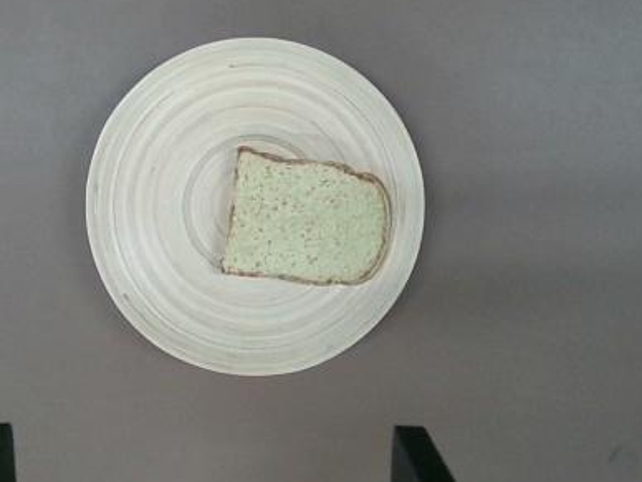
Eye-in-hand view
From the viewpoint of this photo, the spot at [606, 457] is 27 inches away.
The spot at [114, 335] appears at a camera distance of 24 inches.
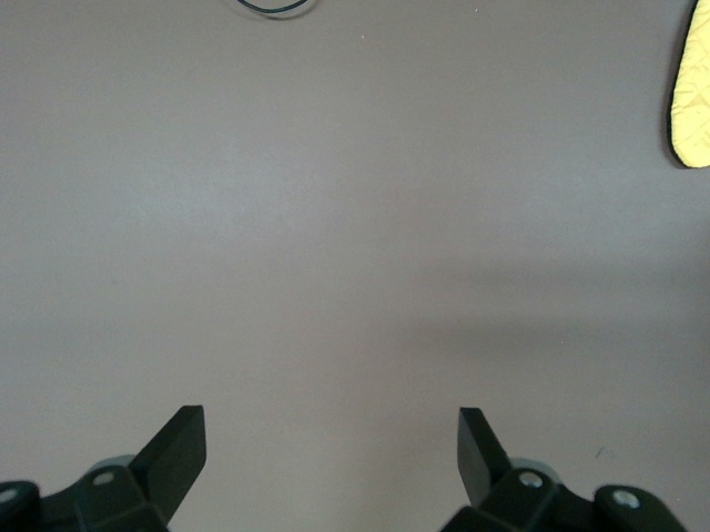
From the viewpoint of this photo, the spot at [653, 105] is 23 inches away.
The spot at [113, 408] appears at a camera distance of 25 inches.
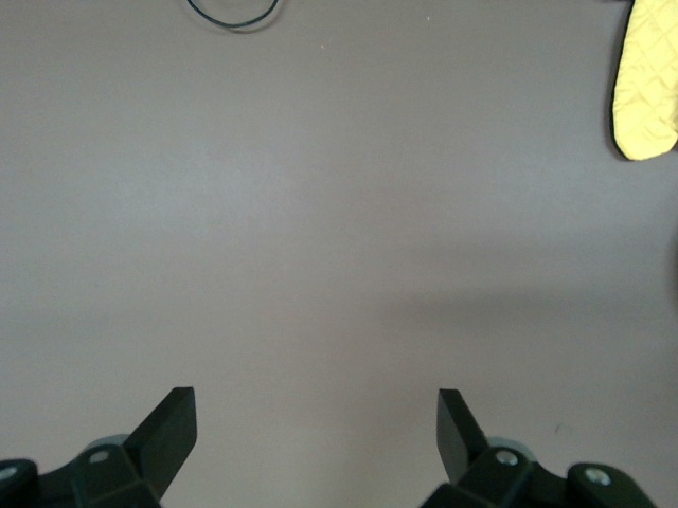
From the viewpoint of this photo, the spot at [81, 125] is 23 inches away.
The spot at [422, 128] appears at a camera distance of 23 inches.
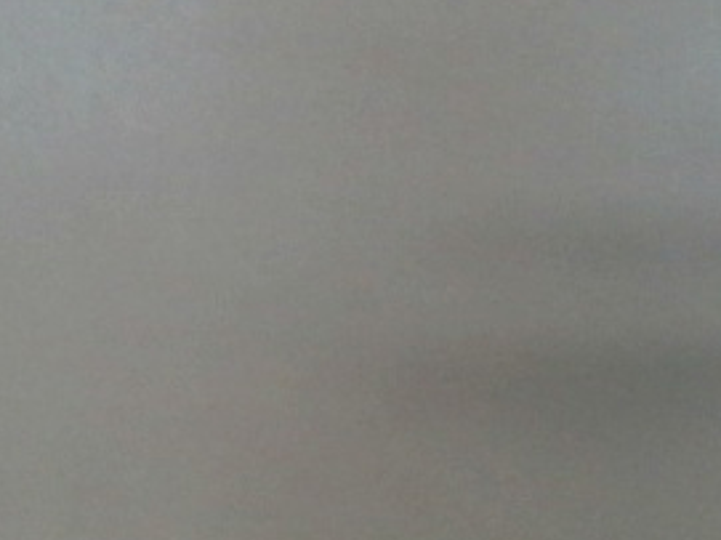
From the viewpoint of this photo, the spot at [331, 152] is 23 inches away.
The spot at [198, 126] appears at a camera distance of 23 inches.
